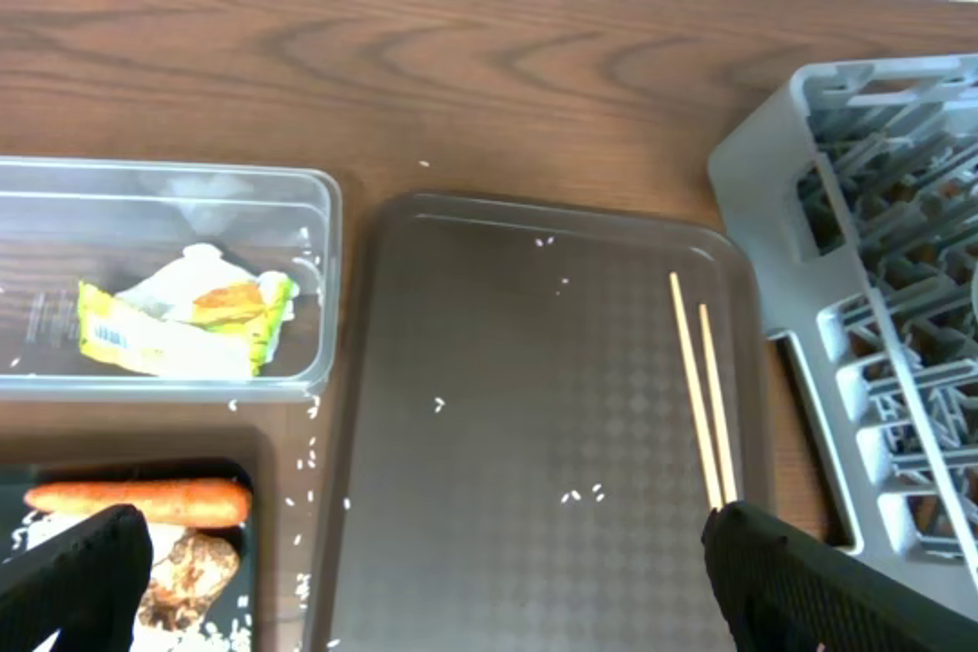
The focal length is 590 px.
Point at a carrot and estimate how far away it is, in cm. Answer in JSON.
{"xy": [196, 504], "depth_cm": 35.2}
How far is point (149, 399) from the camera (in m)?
0.39
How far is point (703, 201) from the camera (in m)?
0.48
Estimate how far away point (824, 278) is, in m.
0.38
